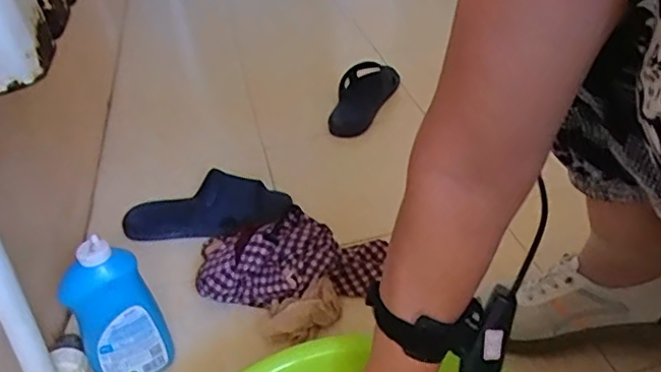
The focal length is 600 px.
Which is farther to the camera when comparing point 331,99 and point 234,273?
point 331,99

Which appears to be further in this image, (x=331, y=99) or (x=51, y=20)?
(x=331, y=99)

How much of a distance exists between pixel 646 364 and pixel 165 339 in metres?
0.516

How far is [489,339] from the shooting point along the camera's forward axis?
0.446 m

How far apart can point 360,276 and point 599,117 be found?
0.397 meters

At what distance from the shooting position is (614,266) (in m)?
0.601

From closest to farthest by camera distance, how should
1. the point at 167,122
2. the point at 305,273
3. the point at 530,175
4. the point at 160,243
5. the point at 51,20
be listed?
the point at 530,175
the point at 51,20
the point at 305,273
the point at 160,243
the point at 167,122

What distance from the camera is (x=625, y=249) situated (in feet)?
1.944

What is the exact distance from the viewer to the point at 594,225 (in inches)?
23.55

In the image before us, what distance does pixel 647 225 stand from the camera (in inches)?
22.85

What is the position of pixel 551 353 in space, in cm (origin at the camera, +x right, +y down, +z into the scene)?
(24.0, 18.2, 65.1)

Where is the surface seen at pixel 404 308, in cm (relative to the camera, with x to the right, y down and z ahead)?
(5.2, 8.7, 42.7)

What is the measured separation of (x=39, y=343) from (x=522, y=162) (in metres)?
0.456

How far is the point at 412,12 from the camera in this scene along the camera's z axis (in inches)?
91.90

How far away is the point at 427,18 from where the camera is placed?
2.340 metres

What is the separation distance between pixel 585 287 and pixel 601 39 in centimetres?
36.8

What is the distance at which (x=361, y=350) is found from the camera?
1.824 ft

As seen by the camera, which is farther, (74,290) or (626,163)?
(74,290)

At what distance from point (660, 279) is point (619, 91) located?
259 mm

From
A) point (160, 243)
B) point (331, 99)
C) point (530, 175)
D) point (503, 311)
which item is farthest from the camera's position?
point (331, 99)

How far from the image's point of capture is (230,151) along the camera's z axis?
222.2cm

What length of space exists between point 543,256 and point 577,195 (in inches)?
3.60

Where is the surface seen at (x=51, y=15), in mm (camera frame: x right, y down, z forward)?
(-271, -165, 581)
